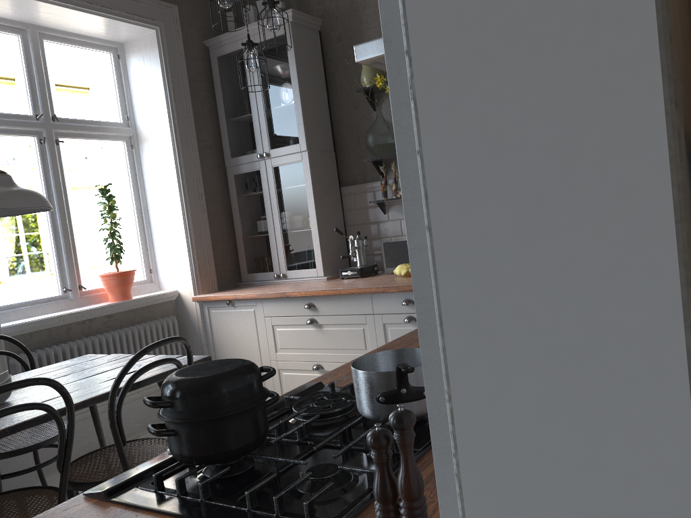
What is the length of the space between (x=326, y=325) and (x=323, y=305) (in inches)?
5.2

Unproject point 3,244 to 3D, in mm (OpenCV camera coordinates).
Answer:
(-4339, -171, 7042)

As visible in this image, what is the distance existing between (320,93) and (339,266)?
1.29 meters

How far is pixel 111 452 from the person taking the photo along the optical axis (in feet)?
8.00

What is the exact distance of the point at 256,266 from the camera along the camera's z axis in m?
4.62

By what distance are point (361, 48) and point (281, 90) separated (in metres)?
2.69

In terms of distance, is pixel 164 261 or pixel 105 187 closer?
pixel 105 187

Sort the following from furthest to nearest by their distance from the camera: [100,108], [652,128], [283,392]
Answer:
1. [100,108]
2. [283,392]
3. [652,128]

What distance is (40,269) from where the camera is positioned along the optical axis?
7.40m

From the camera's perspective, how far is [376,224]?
4.43 m

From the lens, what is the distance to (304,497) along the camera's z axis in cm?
89

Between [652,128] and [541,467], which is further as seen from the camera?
[541,467]

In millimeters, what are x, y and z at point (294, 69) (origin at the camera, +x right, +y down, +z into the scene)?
(-539, -1329, 4196)

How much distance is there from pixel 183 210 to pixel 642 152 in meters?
4.25

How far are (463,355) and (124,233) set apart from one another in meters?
8.76

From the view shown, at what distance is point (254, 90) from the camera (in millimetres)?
4400

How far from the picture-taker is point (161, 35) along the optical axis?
4250 mm

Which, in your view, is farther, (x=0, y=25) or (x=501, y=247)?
(x=0, y=25)

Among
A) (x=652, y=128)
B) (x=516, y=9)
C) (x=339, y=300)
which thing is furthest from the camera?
(x=339, y=300)

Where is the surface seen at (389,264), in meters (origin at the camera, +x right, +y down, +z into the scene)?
(0.12, 0.03, 4.11)

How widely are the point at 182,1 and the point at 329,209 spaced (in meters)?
1.92

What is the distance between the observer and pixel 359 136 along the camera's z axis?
14.6 feet

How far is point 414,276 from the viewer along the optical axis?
523 mm
